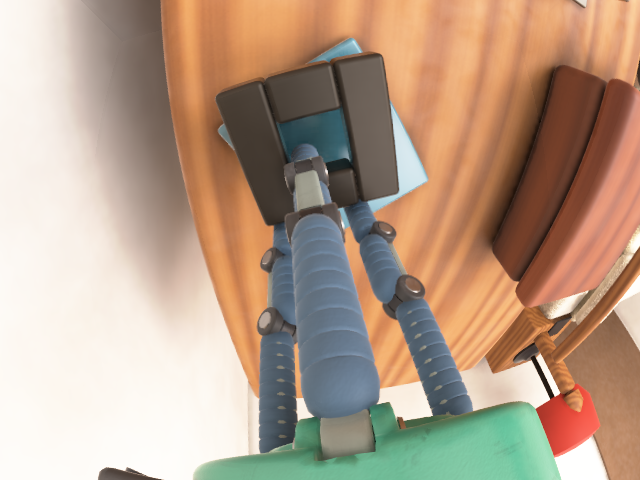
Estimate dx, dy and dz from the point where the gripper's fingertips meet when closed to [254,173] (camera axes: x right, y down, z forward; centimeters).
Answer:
(-3.3, -1.4, -2.2)

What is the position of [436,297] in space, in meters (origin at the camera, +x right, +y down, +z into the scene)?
(0.148, 0.073, 0.348)

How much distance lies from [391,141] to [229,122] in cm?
8.5

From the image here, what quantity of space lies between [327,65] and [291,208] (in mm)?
83

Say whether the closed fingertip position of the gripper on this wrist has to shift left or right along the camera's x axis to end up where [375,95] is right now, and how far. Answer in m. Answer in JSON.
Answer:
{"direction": "right", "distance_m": 0.029}

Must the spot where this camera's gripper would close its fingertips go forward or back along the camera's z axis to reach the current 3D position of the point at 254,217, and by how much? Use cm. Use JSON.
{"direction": "forward", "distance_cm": 6.5}

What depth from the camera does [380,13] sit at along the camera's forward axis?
0.483ft

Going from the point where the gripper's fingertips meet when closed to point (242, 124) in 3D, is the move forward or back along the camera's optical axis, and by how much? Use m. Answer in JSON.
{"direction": "back", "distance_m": 0.041}

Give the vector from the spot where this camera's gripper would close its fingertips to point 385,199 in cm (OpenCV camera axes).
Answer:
(5.5, -1.1, 5.9)

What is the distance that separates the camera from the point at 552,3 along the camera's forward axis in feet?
0.424

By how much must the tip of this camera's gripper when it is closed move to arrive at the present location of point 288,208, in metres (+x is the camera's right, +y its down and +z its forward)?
(-0.017, 0.003, -0.005)

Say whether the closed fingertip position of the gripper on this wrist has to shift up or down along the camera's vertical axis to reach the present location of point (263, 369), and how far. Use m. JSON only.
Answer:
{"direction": "down", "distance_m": 0.077}

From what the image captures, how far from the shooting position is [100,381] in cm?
33.4

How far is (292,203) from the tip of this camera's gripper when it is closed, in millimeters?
16

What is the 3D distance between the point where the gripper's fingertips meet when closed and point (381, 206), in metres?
0.082

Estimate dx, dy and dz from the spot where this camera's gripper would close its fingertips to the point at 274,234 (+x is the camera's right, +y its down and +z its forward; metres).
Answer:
(-0.026, 0.018, 0.001)

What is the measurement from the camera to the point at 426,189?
0.241 meters

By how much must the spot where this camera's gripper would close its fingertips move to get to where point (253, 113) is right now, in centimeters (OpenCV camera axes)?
(-3.1, -4.0, -4.3)

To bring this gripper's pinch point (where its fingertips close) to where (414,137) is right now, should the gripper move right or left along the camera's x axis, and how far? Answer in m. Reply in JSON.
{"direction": "right", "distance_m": 0.075}
